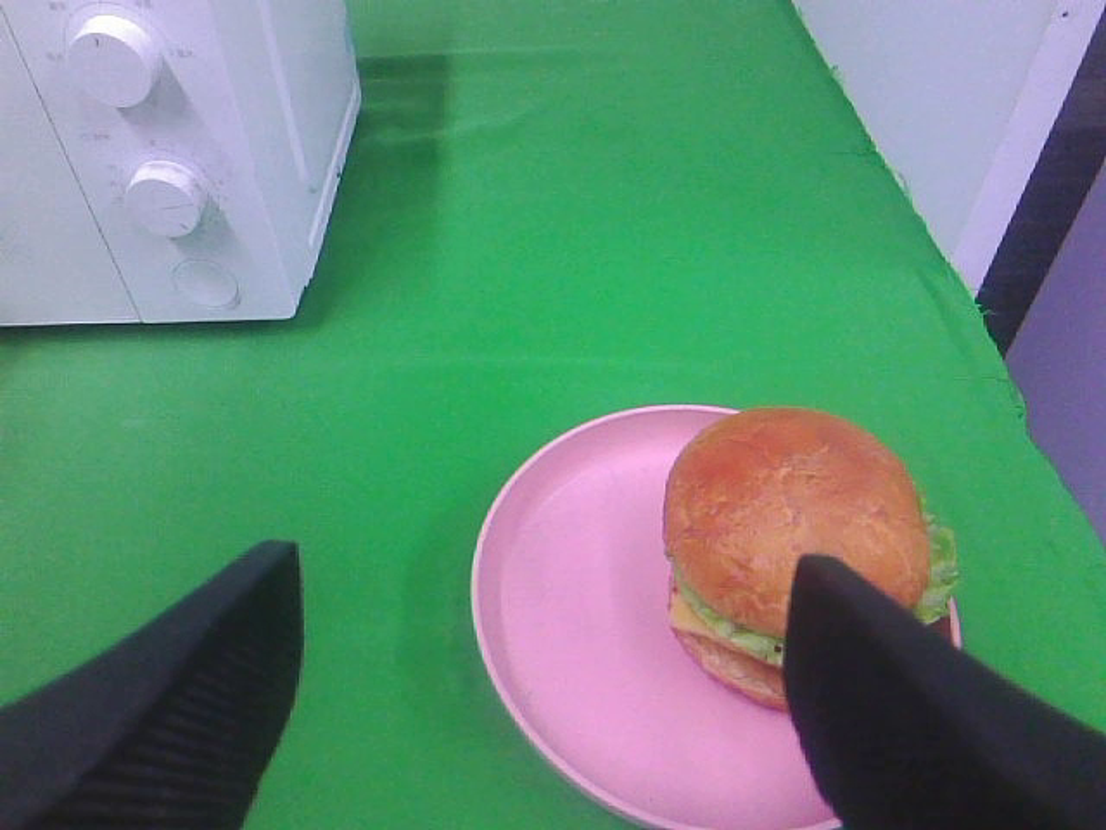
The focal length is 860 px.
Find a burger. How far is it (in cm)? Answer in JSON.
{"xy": [787, 528], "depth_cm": 32.1}
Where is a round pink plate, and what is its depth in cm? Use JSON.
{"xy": [562, 642], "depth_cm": 37.9}
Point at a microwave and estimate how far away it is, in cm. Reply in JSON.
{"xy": [173, 156], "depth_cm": 45.2}
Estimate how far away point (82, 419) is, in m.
0.493
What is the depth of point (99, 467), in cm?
46.7
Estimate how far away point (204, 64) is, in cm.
41.9
